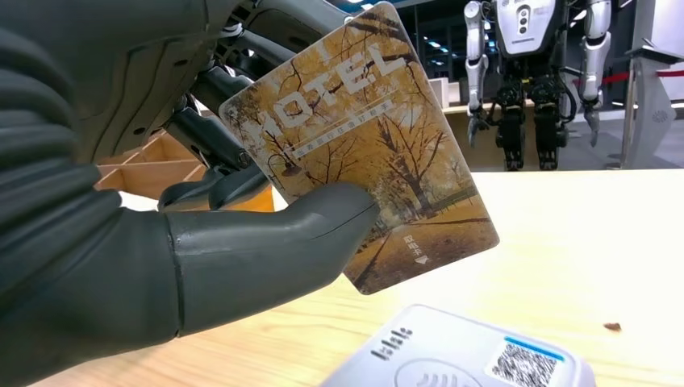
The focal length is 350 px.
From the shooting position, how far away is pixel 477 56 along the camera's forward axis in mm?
1895

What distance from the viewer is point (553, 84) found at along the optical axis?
5.561 ft
